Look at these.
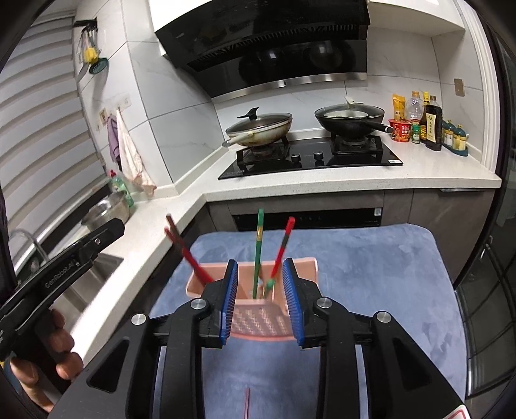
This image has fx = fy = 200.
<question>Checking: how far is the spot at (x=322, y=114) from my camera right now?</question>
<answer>798 mm.</answer>
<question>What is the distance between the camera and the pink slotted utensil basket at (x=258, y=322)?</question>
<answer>268 mm.</answer>
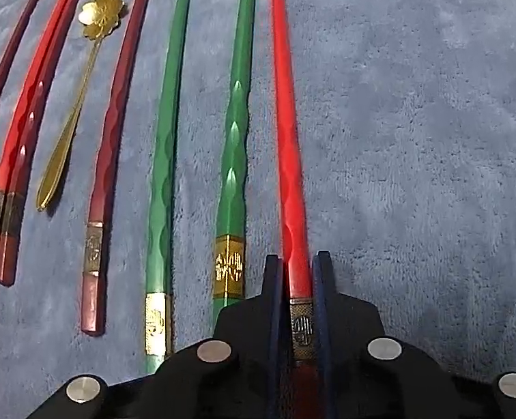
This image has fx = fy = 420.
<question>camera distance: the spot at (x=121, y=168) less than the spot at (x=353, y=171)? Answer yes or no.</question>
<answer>No.</answer>
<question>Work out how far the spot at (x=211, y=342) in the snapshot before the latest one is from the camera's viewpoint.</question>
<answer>65 mm.</answer>
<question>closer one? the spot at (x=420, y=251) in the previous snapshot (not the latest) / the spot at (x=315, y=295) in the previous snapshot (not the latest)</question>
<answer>The spot at (x=315, y=295) in the previous snapshot (not the latest).</answer>
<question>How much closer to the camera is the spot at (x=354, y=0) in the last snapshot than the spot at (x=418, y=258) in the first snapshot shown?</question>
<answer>180 mm.</answer>
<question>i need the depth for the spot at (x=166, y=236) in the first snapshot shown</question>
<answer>575 mm.</answer>
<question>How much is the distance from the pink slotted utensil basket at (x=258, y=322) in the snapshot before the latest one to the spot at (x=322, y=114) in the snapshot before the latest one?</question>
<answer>868 mm.</answer>
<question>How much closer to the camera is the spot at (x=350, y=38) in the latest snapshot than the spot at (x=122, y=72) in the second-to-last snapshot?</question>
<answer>355 mm.</answer>
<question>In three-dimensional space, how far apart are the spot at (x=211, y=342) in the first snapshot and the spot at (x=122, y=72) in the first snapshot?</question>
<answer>964 mm.</answer>
